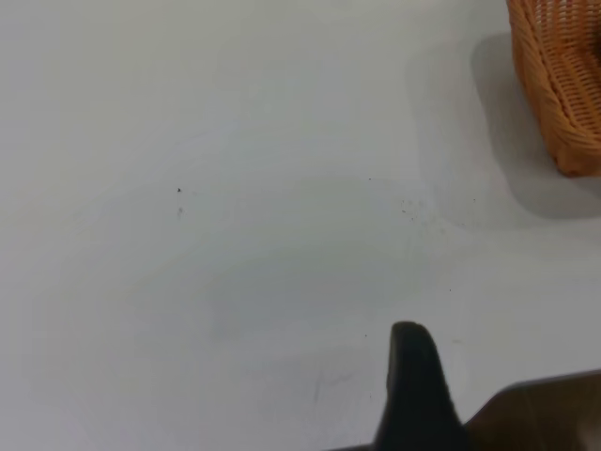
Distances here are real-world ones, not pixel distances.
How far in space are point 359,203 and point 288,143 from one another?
83 mm

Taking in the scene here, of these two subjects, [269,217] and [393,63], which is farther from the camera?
[393,63]

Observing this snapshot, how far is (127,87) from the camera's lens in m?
0.518

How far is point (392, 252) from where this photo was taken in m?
0.423

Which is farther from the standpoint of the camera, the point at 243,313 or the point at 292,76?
the point at 292,76

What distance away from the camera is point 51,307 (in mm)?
415

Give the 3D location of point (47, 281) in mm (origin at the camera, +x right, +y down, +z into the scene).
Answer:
(-190, 36, 426)

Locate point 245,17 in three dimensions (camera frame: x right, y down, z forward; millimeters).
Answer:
(-60, -209, 564)

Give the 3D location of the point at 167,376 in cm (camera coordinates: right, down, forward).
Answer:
(-9.3, 9.6, 38.5)

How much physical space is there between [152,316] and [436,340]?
197 millimetres

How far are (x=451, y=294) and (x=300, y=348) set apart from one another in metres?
0.112

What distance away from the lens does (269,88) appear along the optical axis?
1.679 feet

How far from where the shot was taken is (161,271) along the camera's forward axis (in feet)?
1.396

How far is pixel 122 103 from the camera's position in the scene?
1.668 ft

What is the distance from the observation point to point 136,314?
410 mm

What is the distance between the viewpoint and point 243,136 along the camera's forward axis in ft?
1.593

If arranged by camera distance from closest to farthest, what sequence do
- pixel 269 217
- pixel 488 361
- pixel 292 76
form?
1. pixel 488 361
2. pixel 269 217
3. pixel 292 76

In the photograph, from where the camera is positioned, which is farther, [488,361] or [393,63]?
[393,63]

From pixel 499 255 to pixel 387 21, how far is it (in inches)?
10.43

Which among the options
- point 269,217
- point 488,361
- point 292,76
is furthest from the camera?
point 292,76

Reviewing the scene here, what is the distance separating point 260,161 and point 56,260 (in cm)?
17.3

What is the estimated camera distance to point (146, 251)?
43.5 centimetres

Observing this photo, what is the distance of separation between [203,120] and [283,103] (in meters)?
0.070
